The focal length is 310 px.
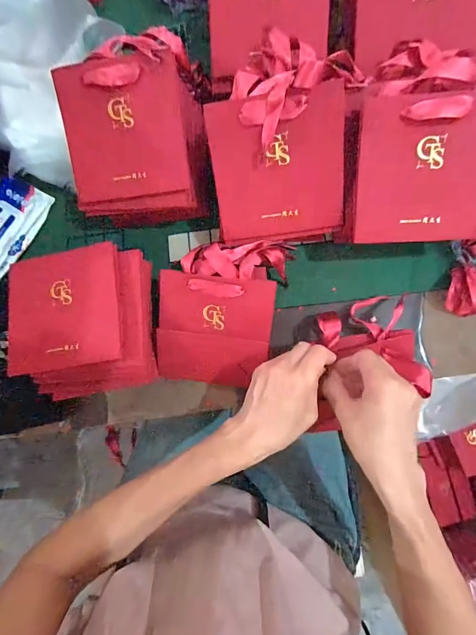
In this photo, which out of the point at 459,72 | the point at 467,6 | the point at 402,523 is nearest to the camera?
the point at 402,523

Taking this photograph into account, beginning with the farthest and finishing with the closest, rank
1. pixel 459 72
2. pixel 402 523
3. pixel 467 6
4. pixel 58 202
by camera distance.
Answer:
1. pixel 58 202
2. pixel 467 6
3. pixel 459 72
4. pixel 402 523

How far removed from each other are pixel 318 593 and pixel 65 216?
580 mm

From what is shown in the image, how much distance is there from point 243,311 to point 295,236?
11.0 centimetres

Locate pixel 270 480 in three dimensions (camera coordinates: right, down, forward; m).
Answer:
(0.046, 0.230, 0.440)

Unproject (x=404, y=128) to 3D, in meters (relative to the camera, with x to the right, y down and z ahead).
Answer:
(0.168, -0.191, 0.315)

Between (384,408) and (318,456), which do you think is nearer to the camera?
(384,408)

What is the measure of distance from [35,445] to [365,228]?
1035mm

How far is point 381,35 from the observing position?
14.41 inches

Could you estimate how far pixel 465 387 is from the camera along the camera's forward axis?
59.9 cm

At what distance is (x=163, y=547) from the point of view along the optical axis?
1.118 feet

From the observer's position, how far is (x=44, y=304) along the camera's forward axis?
1.199ft

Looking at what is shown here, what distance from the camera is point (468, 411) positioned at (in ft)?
1.988

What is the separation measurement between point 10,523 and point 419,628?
1040mm

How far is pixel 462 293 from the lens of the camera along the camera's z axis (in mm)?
379

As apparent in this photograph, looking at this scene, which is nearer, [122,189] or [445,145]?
[445,145]

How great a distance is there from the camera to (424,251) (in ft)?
1.285

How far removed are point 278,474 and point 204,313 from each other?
0.255m

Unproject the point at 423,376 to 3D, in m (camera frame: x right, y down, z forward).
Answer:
(0.201, 0.064, 0.339)

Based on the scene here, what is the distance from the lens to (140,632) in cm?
23.9

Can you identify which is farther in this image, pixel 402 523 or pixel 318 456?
pixel 318 456

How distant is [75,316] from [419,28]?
511 mm

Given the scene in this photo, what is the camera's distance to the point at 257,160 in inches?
13.42
